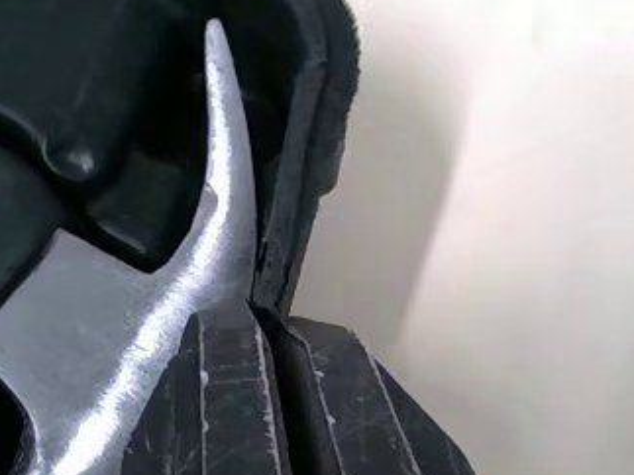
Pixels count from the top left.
1. Is point column 264, row 177 more in the foreground than point column 95, row 399?
no
2. How far is point column 26, row 313 from me, looking through this camera (centimetres)? Leave out the unit.
11.6
3. I need the actual distance from point column 264, row 177 to point column 26, row 313, not the on-screen one. Give it in centimetres. Leave out the unit.
4.9
4. Checking: how far is point column 462, row 57 from my camera right now (centimetres)? Leave out the unit.
18.1
